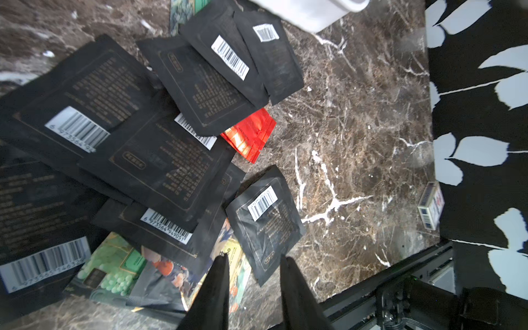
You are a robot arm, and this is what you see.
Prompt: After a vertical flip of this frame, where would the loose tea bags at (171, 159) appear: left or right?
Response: left

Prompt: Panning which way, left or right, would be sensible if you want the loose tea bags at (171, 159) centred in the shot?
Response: left

